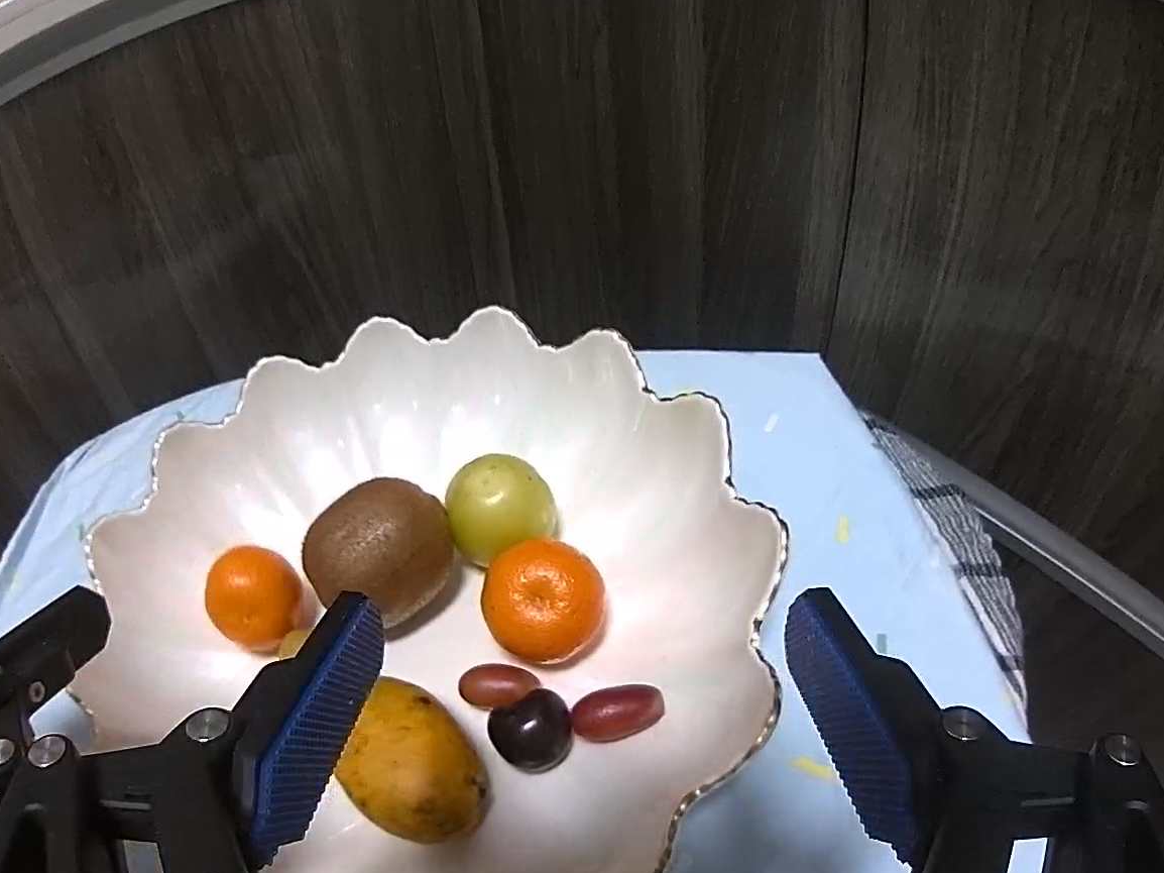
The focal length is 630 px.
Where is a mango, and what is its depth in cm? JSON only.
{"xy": [414, 758], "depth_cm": 17.5}
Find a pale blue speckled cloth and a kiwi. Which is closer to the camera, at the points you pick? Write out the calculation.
Pale blue speckled cloth: at (817, 460), depth ≈ 30.5 cm
Kiwi: at (378, 551), depth ≈ 22.3 cm
Compare the depths: 22.3 < 30.5
Closer: kiwi
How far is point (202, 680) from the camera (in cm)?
21.9
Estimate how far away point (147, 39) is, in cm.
31.3
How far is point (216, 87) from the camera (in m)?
0.374
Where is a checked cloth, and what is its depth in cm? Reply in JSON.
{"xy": [958, 531], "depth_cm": 26.8}
